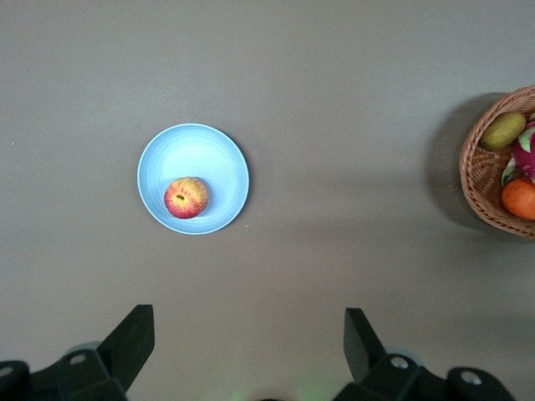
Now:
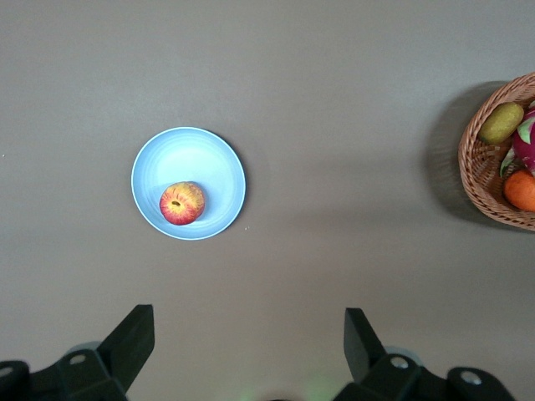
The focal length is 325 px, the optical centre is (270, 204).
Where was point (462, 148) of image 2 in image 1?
[463, 154]
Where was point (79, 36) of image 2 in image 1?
[95, 31]
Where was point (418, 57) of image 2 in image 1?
[422, 65]
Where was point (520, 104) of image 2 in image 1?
[522, 114]
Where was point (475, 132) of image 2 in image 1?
[476, 138]
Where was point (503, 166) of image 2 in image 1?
[504, 175]
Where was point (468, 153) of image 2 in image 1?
[469, 158]
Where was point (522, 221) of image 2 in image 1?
[517, 228]
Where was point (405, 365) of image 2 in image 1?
on the gripper
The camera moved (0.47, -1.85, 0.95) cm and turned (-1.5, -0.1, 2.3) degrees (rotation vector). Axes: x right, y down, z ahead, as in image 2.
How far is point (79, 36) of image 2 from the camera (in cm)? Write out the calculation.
Same point in image 1: (95, 31)
Lens distortion: small
Without the rotation = (95, 31) rotated by (1.5, 0.1, -2.3) degrees = (86, 27)
Parallax in y = 27 − 36 = -9 px, too small to triangulate
Depth ≈ 54.0 cm
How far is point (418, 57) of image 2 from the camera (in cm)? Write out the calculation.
Same point in image 1: (422, 65)
Lens distortion: small
Without the rotation = (422, 65) rotated by (1.5, 0.1, -2.3) degrees = (419, 49)
Parallax in y = 49 − 57 = -8 px, too small to triangulate
Depth ≈ 54.2 cm
